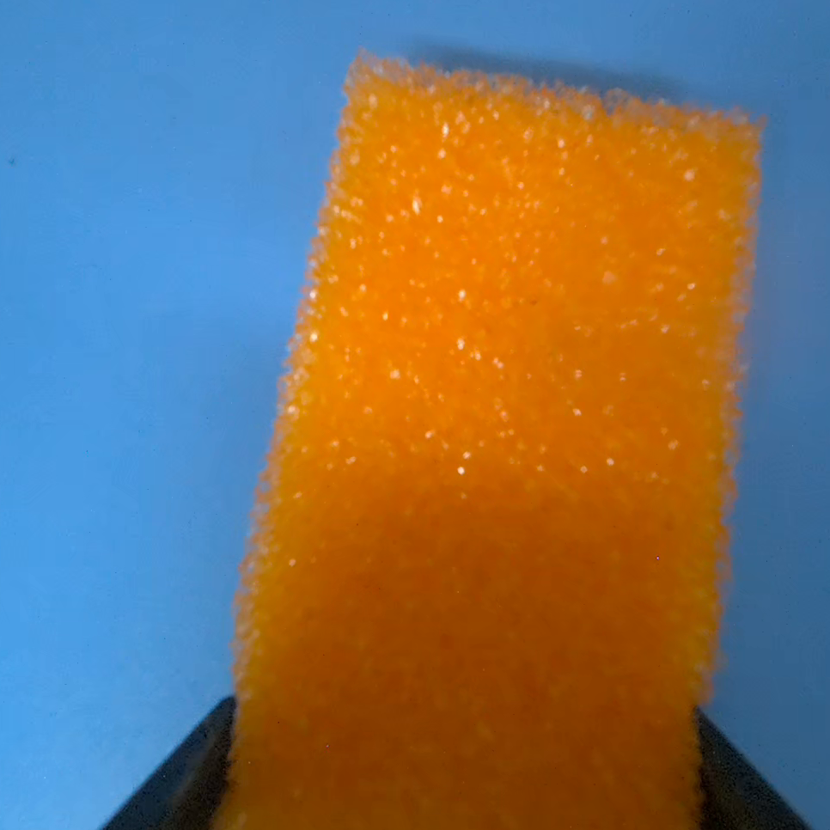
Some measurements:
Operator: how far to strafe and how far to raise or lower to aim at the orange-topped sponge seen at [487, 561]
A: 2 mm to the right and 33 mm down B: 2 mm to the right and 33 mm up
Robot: B
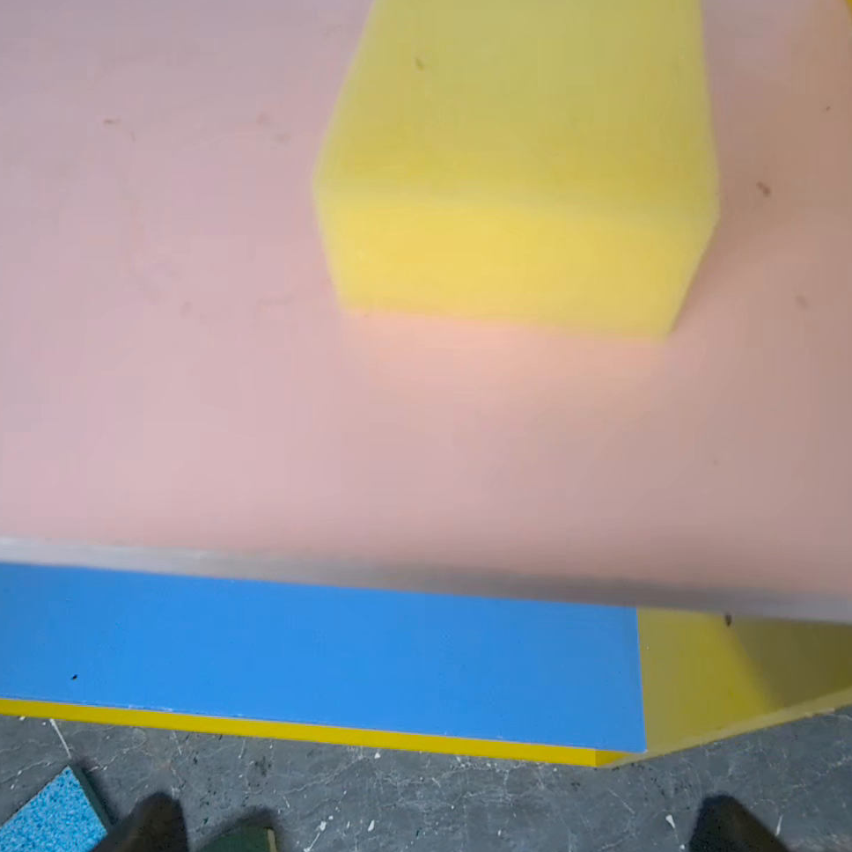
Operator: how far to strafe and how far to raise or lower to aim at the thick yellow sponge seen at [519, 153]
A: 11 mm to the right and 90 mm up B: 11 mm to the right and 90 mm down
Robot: A
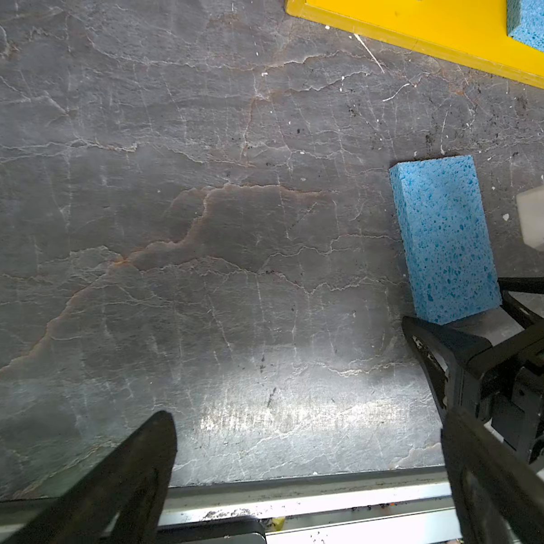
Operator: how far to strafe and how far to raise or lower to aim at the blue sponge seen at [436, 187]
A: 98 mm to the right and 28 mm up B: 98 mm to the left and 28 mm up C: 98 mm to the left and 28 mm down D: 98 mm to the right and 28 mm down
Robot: A
